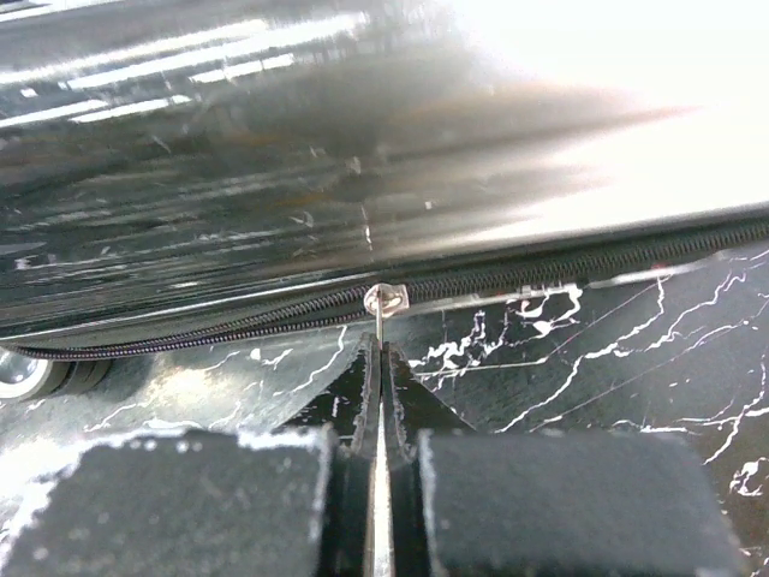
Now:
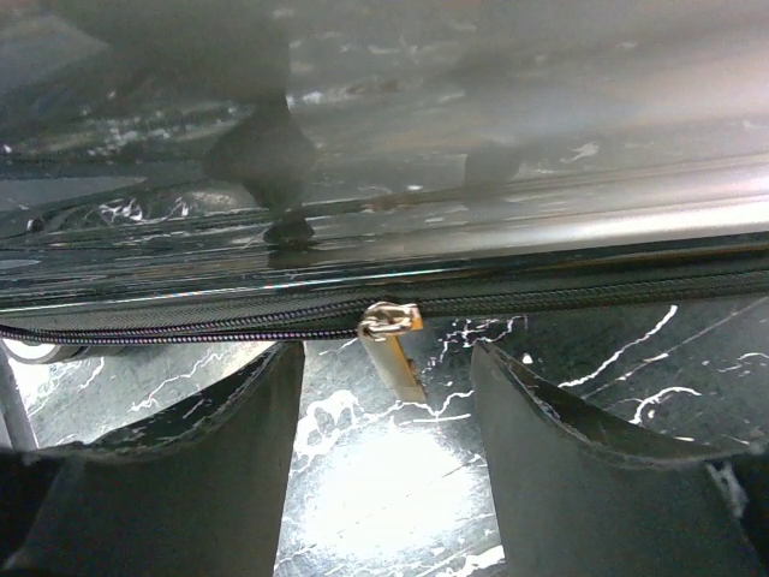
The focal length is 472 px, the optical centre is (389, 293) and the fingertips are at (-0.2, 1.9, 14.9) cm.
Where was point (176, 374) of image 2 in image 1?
[133, 402]
